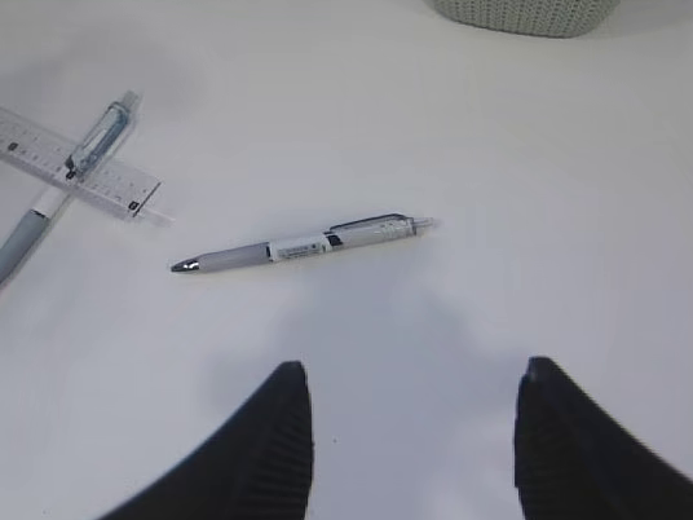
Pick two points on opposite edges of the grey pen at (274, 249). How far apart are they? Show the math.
True size ≈ 14.8 cm
Endpoints: (172, 270), (430, 219)
Size in the image = √((430 - 172)² + (270 - 219)²) = 263 px
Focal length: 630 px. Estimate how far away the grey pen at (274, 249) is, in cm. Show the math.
Distance = focal length × true size / size in the image = 630 × 14.8 / 263 = 35.5 cm
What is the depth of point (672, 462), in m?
0.319
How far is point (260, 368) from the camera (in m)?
0.341
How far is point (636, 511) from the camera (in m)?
0.071
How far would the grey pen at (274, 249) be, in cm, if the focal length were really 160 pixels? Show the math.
Distance = focal length × true size / size in the image = 160 × 14.8 / 263 = 9.0 cm
